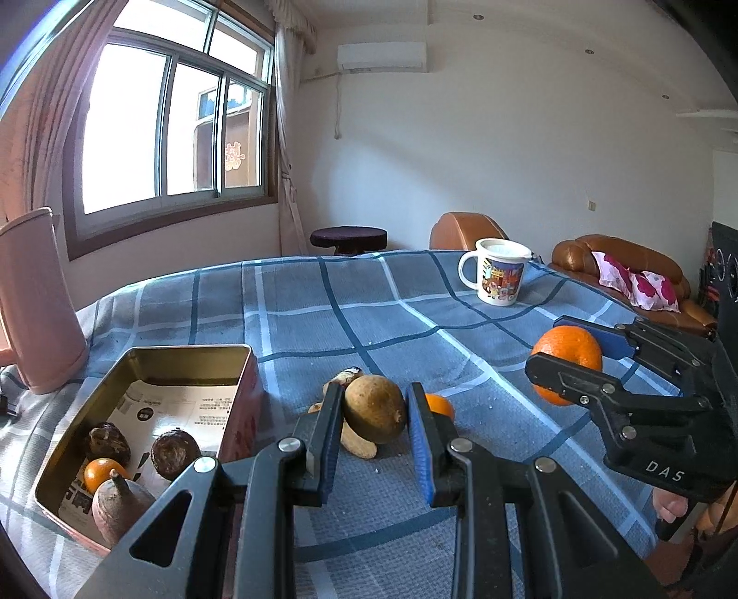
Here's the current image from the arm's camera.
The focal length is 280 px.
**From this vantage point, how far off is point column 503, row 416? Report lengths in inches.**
Relative to the camera, point column 503, row 416 sits at a depth of 8.7 inches.

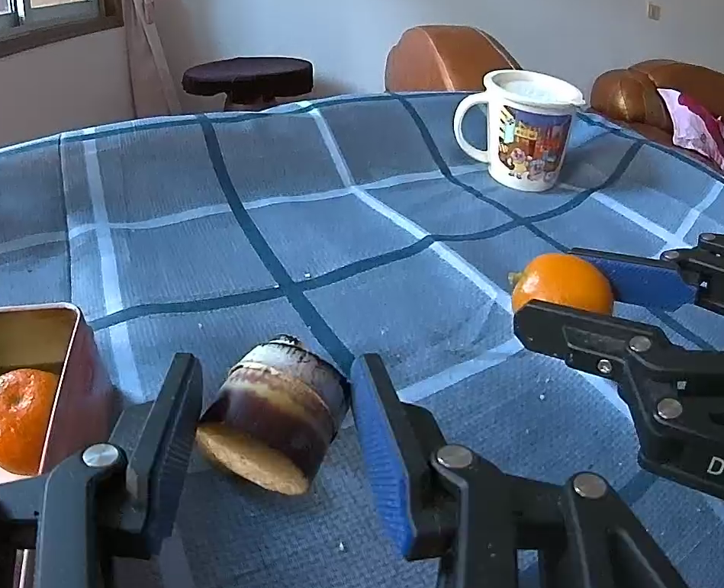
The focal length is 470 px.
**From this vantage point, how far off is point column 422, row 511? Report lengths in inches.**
Relative to the camera, point column 422, row 511 sits at a depth of 3.0 inches.

